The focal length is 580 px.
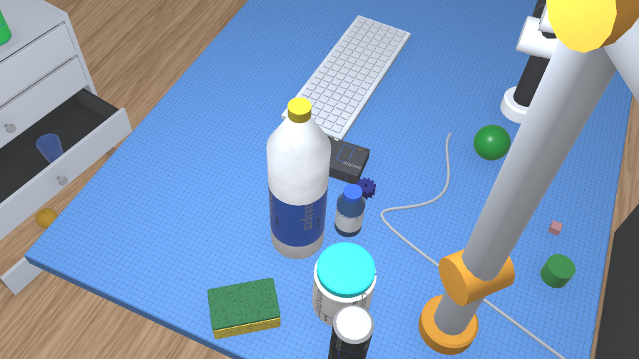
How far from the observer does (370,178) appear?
1.053 m

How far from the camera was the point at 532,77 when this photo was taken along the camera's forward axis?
107.5 cm

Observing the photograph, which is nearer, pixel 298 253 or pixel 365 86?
pixel 298 253

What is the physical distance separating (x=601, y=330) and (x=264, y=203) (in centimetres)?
129.3

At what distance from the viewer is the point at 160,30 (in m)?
2.576

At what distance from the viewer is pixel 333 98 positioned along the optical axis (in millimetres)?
1150

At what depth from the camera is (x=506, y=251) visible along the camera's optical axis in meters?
0.652

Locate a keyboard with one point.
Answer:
(351, 74)

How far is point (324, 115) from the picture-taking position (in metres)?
1.120

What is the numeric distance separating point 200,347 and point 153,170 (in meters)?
0.844

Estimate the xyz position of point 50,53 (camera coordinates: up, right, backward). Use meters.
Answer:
(0.359, -0.763, -1.640)

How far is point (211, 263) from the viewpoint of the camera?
0.936m

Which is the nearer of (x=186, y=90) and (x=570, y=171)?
(x=570, y=171)

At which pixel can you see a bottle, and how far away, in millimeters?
[298,181], 779 millimeters

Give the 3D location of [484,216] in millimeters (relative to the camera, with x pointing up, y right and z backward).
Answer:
(-41, 180, -631)

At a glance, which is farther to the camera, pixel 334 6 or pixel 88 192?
pixel 334 6

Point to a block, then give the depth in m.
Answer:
[555,227], 0.983 m

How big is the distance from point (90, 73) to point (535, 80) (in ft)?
6.242

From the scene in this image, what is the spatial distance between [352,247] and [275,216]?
12.8 cm

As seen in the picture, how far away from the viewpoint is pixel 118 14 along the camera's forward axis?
2.631 m

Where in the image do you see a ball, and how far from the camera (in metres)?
(492, 142), 1.040 metres
